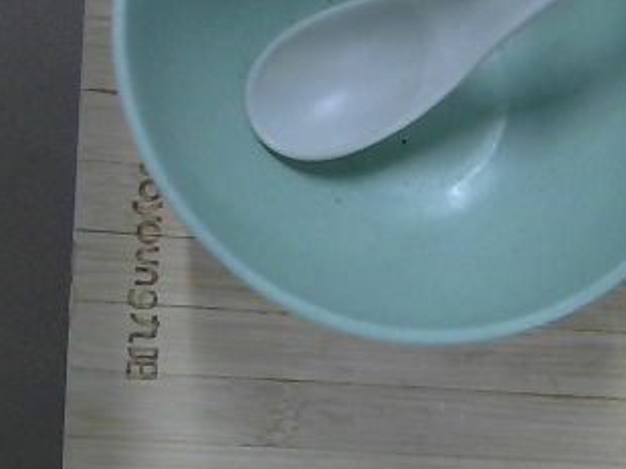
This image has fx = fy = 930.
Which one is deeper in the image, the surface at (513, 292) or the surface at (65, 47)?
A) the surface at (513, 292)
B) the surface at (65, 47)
B
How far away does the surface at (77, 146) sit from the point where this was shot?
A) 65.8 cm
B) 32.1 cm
B
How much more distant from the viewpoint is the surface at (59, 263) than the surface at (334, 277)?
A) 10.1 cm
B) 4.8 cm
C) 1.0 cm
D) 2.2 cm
A
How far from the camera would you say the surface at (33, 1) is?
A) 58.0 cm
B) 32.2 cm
B
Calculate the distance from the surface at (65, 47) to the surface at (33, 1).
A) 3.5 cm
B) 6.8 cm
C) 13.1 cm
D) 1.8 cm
D
